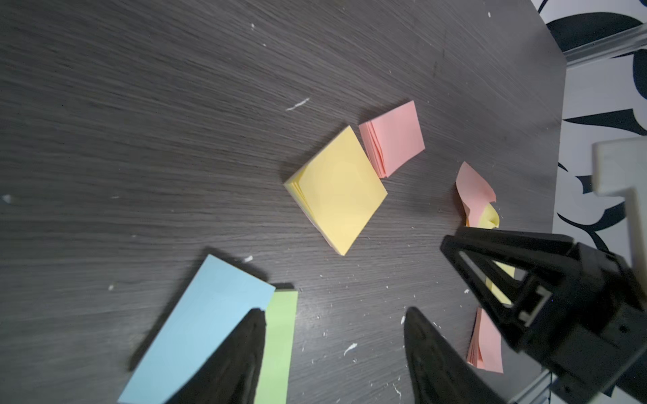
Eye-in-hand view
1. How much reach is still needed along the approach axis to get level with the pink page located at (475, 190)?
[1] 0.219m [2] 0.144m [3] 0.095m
1
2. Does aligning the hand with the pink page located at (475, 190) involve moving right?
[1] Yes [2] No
1
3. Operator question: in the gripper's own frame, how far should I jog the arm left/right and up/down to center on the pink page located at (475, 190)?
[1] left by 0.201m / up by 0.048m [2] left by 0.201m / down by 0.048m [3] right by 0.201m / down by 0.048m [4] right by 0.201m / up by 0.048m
3
